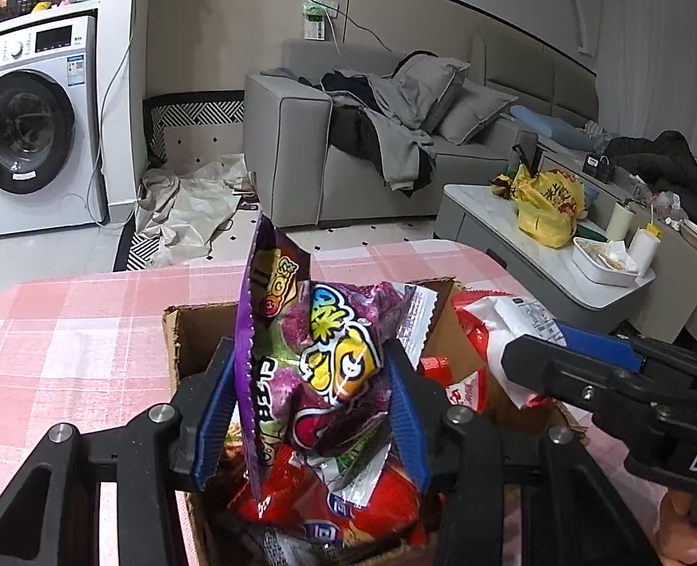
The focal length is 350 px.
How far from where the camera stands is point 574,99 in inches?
115.45

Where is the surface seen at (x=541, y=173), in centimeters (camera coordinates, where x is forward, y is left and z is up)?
(115.3, -74.1, 39.6)

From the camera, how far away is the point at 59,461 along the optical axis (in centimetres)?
5.0

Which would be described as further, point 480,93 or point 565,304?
point 480,93

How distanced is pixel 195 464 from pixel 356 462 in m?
0.083

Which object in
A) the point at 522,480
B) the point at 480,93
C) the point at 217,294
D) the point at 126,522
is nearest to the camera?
the point at 126,522

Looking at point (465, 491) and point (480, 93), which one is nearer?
point (465, 491)

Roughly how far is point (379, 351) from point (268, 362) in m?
0.038

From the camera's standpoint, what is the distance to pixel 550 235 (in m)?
1.072

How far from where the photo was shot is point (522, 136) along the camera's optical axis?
195.5 cm

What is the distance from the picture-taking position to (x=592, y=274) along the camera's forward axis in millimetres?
926

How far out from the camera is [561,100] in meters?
2.860

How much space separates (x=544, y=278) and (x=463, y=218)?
0.457 meters

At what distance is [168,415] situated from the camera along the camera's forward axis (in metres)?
0.071

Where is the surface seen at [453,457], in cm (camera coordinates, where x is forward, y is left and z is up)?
(7.2, -2.5, -4.0)

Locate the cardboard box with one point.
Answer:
(184, 347)

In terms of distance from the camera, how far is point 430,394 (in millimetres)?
94

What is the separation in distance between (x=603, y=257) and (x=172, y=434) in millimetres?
1249
